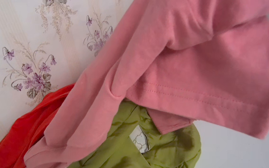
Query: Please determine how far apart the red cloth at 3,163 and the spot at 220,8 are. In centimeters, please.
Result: Estimated: 38.1 centimeters.
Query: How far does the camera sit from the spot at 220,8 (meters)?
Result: Depth: 0.104 meters.
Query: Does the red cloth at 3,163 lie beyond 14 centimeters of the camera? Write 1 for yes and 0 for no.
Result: 1
